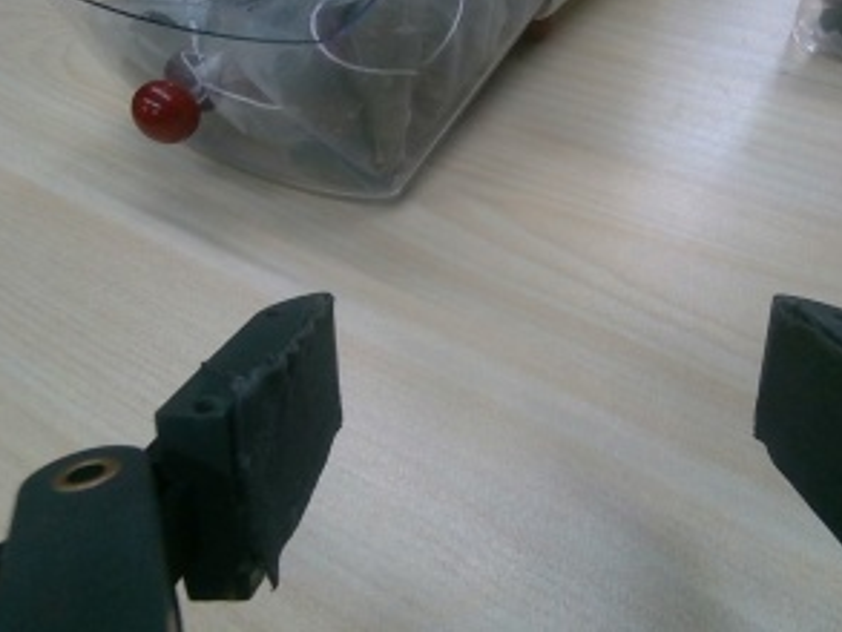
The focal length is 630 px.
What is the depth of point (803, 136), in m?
0.213
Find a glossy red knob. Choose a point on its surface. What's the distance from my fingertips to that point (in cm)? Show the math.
Where the fingertips would meet: at (539, 323), depth: about 11.2 cm
Glossy red knob: at (162, 101), depth: about 17.0 cm
Ahead = object depth - fingertip depth = 17.0 - 11.2 = 5.8 cm
Right of the fingertips: about -9.9 cm
Down from the fingertips: about -5.7 cm
Total distance = sqrt(ahead^2 + right^2 + down^2) = sqrt(5.8^2 + (-9.9)^2 + (-5.7)^2) = 12.8 cm
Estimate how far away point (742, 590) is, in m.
0.122
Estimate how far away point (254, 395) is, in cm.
6.8
